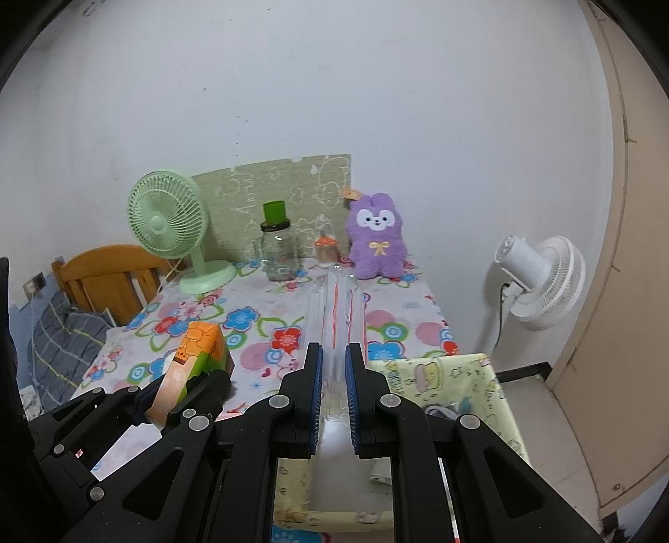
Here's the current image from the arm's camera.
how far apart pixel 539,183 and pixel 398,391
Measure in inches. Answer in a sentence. The real-world distance between pixel 539,183 and pixel 398,391 is approximately 32.0 inches.
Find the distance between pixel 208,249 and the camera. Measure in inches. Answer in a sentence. The camera is separated from pixel 208,249 by 29.4 inches.
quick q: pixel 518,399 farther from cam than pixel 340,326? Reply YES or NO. YES
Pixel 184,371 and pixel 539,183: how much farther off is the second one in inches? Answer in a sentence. The additional distance from the camera to pixel 539,183, beyond pixel 184,371, is 18.2 inches.
